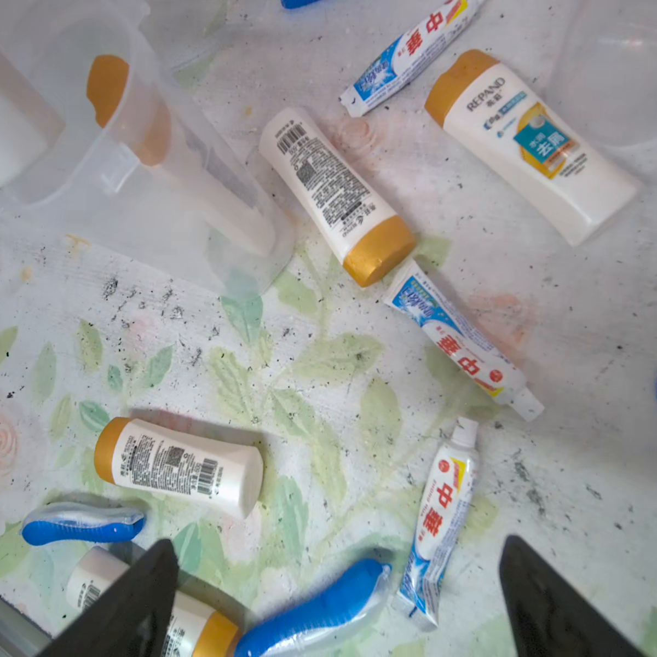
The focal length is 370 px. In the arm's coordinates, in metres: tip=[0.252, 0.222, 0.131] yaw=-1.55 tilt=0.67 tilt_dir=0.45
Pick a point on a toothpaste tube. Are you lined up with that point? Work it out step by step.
Toothpaste tube: pixel (443, 512)
Going straight down, the gripper lands at: (405, 469)
Gap right in the picture ~ 0.022 m
Gap up in the picture ~ -0.016 m
Picture right, in the arm's axes = (cos(yaw), sin(yaw)) = (cos(-1.55), sin(-1.55)) = (0.021, -1.000)
Picture up, in the arm's axes = (-sin(yaw), cos(yaw)) = (1.000, 0.021)
Move = gap right * picture right + gap up * picture up = 0.022 * (0.021, -1.000) + (-0.016) * (1.000, 0.021) = (-0.016, -0.022) m
New position = tip + move = (0.252, 0.222) + (-0.016, -0.022) = (0.236, 0.200) m
Distance to move = sqrt((-0.016)**2 + (-0.022)**2) = 0.027 m
Lined up (within 0.02 m)? 0.027 >= 0.02, so no
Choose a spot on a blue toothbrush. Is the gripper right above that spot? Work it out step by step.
Blue toothbrush: pixel (320, 611)
Going straight down, the gripper lands at: (405, 469)
Gap right in the picture ~ -0.045 m
Gap up in the picture ~ -0.071 m
Picture right, in the arm's axes = (cos(yaw), sin(yaw)) = (cos(-1.55), sin(-1.55)) = (0.021, -1.000)
Picture up, in the arm's axes = (-sin(yaw), cos(yaw)) = (1.000, 0.021)
Move = gap right * picture right + gap up * picture up = -0.045 * (0.021, -1.000) + (-0.071) * (1.000, 0.021) = (-0.072, 0.044) m
New position = tip + move = (0.252, 0.222) + (-0.072, 0.044) = (0.180, 0.266) m
Distance to move = sqrt((-0.072)**2 + 0.044**2) = 0.084 m
Lined up (within 0.02 m)? 0.084 >= 0.02, so no
